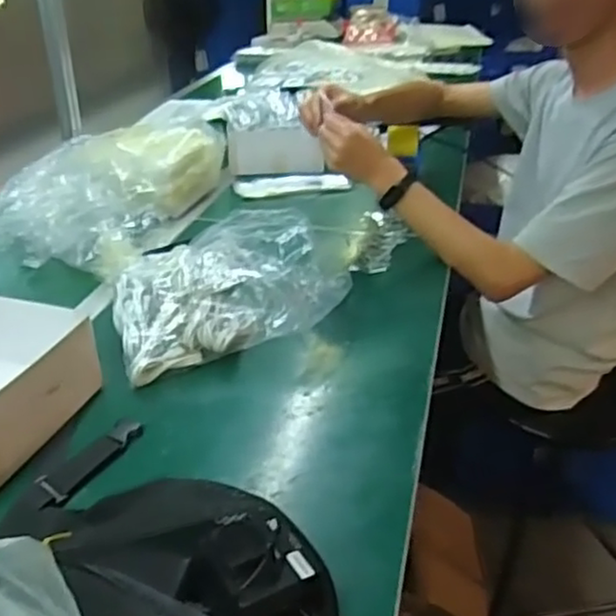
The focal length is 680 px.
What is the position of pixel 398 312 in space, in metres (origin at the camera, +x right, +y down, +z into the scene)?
(0.116, 0.006, 0.934)

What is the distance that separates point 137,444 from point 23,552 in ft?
0.81

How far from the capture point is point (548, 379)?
47.66 inches

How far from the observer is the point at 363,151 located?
105.0 cm

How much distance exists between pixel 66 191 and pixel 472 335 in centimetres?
75.9

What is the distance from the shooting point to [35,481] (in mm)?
604

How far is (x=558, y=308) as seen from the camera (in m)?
1.14

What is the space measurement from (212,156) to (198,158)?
70 mm

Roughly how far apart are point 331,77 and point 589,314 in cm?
122.0

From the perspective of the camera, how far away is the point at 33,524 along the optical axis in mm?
551

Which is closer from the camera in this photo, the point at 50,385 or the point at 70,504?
the point at 70,504

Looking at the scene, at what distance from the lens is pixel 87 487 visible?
2.017 feet

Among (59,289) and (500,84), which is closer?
(59,289)

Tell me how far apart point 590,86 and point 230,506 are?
87.5 cm

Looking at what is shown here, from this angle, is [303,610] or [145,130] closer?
[303,610]

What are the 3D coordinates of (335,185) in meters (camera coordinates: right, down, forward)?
(0.049, -0.248, 1.404)

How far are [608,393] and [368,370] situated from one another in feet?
2.88

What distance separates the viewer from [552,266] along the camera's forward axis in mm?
1022

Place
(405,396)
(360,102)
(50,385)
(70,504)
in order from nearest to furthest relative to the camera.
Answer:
(70,504), (50,385), (405,396), (360,102)

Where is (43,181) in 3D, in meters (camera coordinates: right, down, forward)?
(-0.457, -0.218, 1.120)

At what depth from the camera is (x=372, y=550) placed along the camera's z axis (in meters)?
0.57

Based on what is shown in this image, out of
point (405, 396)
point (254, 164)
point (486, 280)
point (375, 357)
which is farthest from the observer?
point (254, 164)

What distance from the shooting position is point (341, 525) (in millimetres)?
602
